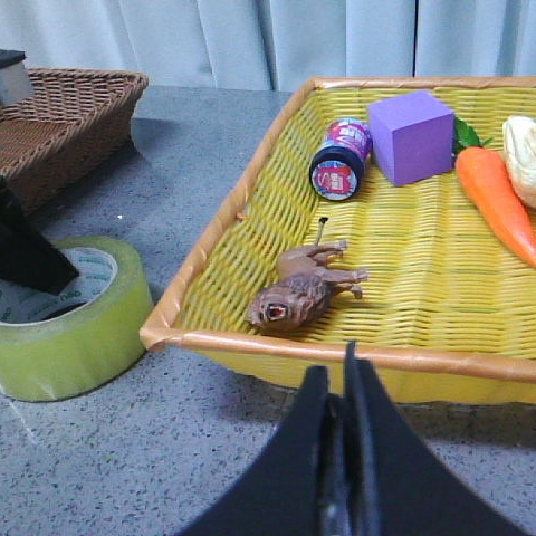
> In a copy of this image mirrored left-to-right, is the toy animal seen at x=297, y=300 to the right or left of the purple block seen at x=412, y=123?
Right
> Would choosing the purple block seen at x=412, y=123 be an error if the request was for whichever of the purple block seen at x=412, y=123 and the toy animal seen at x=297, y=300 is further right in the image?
No
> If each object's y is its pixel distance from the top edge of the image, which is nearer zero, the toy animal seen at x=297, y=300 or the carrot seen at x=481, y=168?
The carrot
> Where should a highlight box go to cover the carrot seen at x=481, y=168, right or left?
Right
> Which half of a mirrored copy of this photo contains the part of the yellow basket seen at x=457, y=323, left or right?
Left
